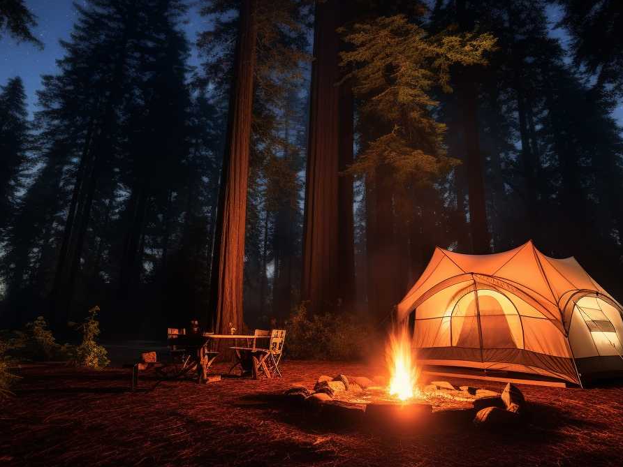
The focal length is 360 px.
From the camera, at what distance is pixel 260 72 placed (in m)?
10.8

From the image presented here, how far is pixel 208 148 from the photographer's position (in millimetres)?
28975

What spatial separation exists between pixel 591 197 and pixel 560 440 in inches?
1028

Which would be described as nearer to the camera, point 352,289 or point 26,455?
point 26,455

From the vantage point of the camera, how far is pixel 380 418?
425 centimetres

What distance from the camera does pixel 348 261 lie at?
12.0 meters

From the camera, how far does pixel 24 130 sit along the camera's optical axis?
2824 centimetres

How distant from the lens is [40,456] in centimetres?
269

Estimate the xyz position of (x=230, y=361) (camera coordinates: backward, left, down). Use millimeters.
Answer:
(-8837, 1961, 3067)

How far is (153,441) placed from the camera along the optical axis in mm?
3205

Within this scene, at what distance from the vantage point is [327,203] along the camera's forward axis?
38.7 ft

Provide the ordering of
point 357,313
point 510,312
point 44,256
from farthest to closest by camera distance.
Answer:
point 44,256
point 357,313
point 510,312

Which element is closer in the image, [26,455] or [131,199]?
[26,455]

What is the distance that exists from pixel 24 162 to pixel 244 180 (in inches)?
1086

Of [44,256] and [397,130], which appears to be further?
[44,256]

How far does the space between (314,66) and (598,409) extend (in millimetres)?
12082

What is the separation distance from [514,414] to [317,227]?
795 centimetres

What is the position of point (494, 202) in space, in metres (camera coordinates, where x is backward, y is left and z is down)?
(-28.37, -13.88, -2.41)

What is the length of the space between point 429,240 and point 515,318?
12.1m

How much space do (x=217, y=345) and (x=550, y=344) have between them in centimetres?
684

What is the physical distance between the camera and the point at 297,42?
1407 cm

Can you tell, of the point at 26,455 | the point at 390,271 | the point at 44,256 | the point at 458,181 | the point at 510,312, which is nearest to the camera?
the point at 26,455

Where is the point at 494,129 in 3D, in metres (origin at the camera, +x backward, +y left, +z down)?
(-25.71, -12.66, -7.31)
